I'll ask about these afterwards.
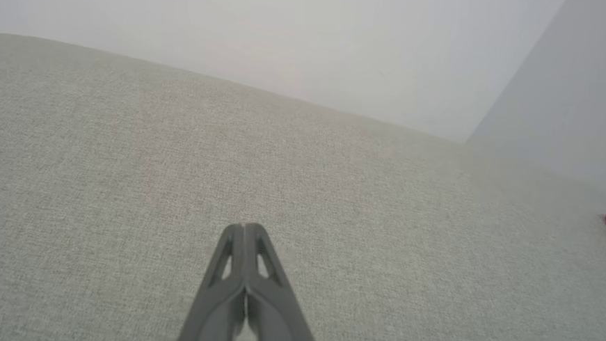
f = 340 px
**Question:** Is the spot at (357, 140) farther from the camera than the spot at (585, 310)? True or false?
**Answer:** True

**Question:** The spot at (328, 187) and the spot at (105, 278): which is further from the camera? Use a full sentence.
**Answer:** Checking the spot at (328, 187) against the spot at (105, 278), the farther from the camera turns out to be the spot at (328, 187).

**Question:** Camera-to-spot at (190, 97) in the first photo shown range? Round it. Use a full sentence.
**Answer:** The camera is separated from the spot at (190, 97) in the first photo shown by 0.38 meters.

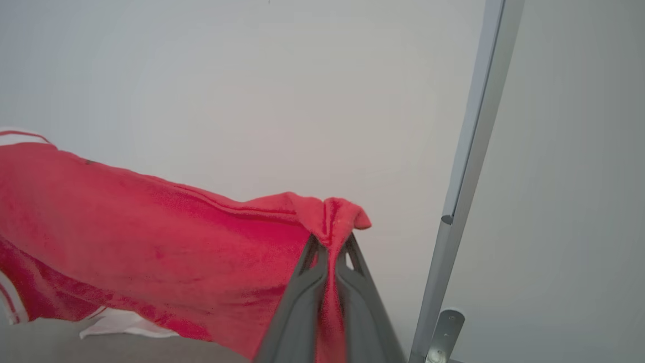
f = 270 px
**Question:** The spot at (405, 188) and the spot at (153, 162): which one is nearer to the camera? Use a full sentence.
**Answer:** Comparing the spot at (405, 188) and the spot at (153, 162), the smaller distance from the camera belongs to the spot at (405, 188).

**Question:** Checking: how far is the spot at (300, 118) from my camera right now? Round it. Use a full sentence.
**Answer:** The picture puts the spot at (300, 118) at a depth of 0.34 meters.

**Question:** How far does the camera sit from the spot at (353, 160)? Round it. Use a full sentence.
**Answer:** The spot at (353, 160) sits 0.35 meters from the camera.

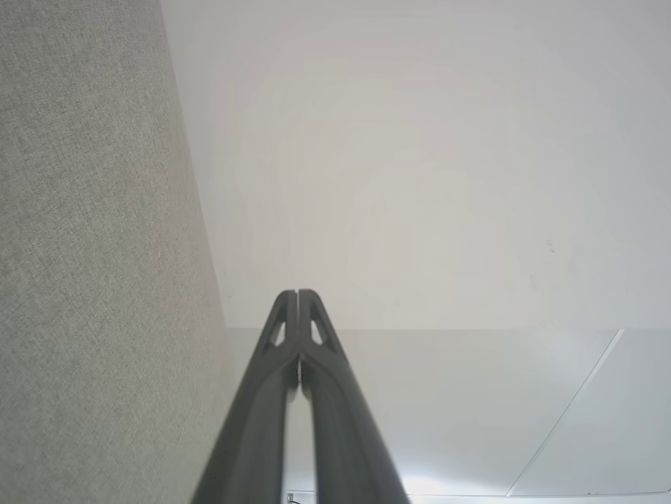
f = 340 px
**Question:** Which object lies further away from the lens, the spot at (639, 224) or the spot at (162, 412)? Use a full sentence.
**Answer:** Of the spot at (639, 224) and the spot at (162, 412), the one farther from the camera is the spot at (639, 224).

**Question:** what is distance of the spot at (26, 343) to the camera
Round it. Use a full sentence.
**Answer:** Along the camera's viewing axis, the spot at (26, 343) is 0.15 meters out.

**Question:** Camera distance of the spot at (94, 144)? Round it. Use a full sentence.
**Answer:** From the lens, the spot at (94, 144) is about 0.19 meters away.

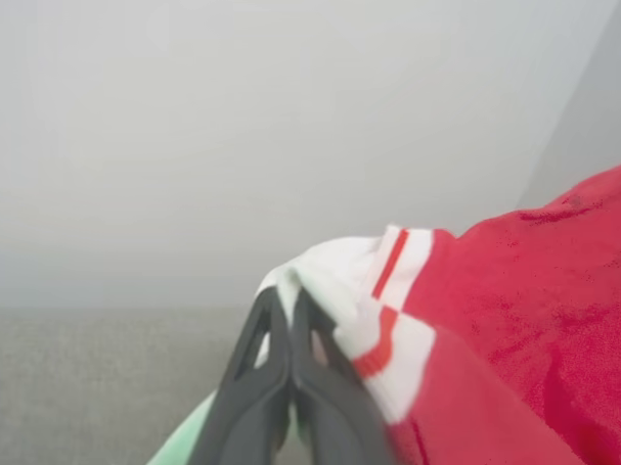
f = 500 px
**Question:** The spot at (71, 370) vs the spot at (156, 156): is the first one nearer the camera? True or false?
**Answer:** True

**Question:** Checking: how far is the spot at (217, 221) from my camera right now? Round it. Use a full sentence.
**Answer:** Seen from the camera, the spot at (217, 221) lies at a depth of 0.48 meters.

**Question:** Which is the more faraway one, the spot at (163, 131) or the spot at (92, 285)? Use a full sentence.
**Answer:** Of the spot at (163, 131) and the spot at (92, 285), the one with the larger depth is the spot at (92, 285).

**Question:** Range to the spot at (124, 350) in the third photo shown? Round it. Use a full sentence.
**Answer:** Looking through the camera, the spot at (124, 350) in the third photo shown is about 0.23 meters away.

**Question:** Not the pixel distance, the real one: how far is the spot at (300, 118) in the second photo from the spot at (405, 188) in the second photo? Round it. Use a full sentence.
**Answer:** The estimated distance from the spot at (405, 188) in the second photo to the spot at (300, 118) in the second photo is 0.16 meters.

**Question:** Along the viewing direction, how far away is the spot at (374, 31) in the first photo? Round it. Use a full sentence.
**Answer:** The spot at (374, 31) in the first photo has a depth from the camera of 0.65 meters.

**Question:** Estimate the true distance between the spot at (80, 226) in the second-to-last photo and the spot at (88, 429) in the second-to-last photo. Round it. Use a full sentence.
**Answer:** Taking depth into account, the spot at (80, 226) in the second-to-last photo and the spot at (88, 429) in the second-to-last photo are 0.12 meters apart.

